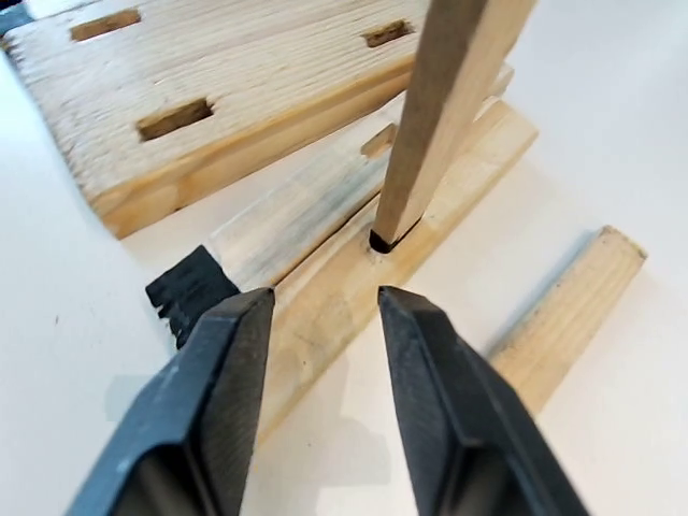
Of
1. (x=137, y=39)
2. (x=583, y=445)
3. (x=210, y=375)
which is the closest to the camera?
(x=210, y=375)

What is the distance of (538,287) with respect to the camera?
14.3 cm

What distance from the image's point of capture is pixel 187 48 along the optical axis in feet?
0.525

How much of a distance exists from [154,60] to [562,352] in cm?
21.9

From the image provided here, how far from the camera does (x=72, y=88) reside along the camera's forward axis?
0.146 meters

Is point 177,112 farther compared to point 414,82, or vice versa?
point 177,112

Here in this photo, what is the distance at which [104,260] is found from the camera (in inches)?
5.48

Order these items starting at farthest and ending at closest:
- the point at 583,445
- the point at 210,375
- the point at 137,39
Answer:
the point at 137,39
the point at 583,445
the point at 210,375

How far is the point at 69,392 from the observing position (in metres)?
0.117

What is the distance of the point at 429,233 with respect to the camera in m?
0.136

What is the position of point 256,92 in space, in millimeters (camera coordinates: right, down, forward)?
(-39, -86, 154)

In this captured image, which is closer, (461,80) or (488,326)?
(461,80)

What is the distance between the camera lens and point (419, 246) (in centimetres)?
13.3

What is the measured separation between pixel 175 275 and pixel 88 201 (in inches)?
1.80

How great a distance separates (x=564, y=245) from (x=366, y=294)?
10.2cm

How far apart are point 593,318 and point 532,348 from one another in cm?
2.9

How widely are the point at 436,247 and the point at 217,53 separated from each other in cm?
14.2

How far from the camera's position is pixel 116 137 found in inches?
5.41

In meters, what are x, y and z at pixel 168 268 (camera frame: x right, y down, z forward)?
(-0.072, -0.003, 0.139)

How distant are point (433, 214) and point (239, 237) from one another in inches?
3.19

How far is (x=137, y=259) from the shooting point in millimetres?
140

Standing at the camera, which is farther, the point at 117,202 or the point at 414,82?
the point at 117,202

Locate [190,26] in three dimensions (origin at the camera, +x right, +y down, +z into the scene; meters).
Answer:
(-0.076, -0.128, 0.167)
